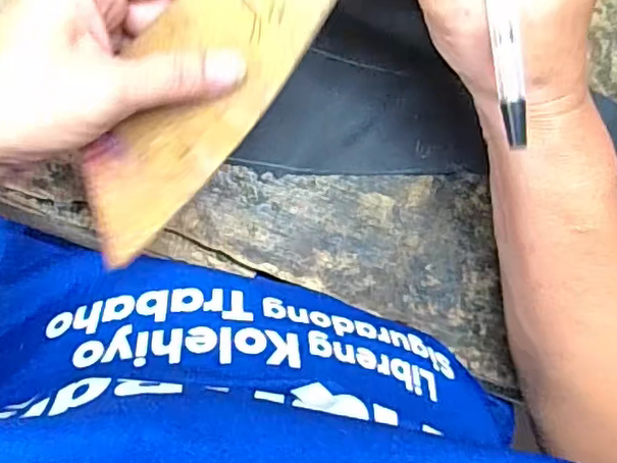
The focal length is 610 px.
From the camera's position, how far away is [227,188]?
319 millimetres

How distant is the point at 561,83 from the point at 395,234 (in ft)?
0.438

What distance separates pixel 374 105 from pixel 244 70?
4.81 inches

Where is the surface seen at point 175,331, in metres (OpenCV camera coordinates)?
(-0.060, 0.044, 0.274)

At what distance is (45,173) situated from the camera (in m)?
0.298

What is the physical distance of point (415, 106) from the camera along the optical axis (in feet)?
1.090

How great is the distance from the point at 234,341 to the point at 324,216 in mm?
91

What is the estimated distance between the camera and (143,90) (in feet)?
0.669

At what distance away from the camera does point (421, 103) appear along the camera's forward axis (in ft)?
1.090

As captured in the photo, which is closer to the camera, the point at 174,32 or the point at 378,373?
the point at 174,32

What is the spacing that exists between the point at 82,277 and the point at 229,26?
158 mm

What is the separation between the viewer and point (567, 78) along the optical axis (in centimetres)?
22.6

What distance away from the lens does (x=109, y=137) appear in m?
0.235

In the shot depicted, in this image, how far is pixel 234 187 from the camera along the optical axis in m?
0.320

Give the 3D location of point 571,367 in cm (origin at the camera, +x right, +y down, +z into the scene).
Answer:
(10.8, 5.4, 27.8)

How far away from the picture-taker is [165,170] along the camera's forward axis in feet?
0.784

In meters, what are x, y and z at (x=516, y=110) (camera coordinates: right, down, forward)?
(0.068, -0.041, 0.208)

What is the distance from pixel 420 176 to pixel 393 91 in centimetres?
4.9

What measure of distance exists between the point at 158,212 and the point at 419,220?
155mm
